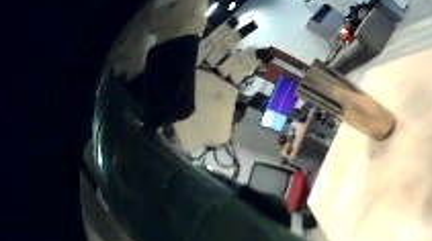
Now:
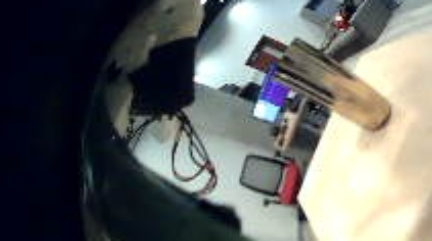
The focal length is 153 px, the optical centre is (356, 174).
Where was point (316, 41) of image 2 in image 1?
[323, 54]
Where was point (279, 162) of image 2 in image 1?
[286, 170]
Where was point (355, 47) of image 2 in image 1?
[359, 60]
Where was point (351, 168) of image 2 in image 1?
[359, 175]
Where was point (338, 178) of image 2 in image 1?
[347, 185]
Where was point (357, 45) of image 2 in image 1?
[361, 58]
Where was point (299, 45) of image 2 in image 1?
[319, 66]
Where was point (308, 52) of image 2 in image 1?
[323, 70]
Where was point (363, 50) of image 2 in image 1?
[367, 62]
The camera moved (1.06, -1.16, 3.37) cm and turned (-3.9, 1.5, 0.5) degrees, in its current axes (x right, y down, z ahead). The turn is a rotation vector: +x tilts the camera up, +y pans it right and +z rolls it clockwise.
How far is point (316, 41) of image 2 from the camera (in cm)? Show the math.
Same point in image 1: (323, 54)
Lens distortion: too large to triangulate
Depth: about 306.9 cm
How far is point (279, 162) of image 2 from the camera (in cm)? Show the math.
Same point in image 1: (286, 170)
Lens distortion: too large to triangulate
Depth: about 188.7 cm
